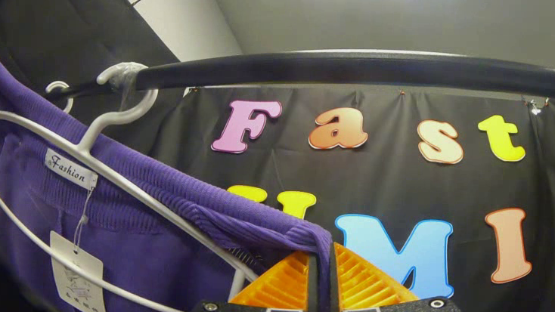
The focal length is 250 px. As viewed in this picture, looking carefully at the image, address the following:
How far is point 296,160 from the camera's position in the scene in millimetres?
842

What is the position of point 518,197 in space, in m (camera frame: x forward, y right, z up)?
(0.482, 0.750, -0.189)

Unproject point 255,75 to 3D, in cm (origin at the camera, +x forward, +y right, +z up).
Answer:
(11.6, -1.2, 4.5)

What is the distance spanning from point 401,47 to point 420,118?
1438 mm

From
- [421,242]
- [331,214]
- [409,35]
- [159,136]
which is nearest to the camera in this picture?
[421,242]

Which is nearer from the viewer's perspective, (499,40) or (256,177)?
(256,177)

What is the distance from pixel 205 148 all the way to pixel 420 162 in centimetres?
82.8

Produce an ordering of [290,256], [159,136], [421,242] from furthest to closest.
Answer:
[159,136] > [421,242] > [290,256]

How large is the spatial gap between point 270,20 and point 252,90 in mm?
1331

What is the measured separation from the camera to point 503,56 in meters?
1.293

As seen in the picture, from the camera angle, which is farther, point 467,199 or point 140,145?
point 140,145

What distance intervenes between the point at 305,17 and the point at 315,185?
1.835m

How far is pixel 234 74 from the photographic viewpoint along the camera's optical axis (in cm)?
12.0

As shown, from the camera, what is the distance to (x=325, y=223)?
2.159ft

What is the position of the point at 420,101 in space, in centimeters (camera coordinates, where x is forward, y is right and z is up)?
(88.2, 60.7, 25.7)

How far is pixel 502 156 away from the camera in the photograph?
0.595m

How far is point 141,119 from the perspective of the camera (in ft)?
3.347

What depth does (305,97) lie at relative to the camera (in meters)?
1.052

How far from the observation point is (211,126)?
3.521ft

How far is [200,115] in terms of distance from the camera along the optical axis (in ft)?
3.757

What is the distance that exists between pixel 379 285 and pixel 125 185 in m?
0.162

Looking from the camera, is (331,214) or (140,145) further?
(140,145)

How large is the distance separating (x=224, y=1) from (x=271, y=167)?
6.745 feet
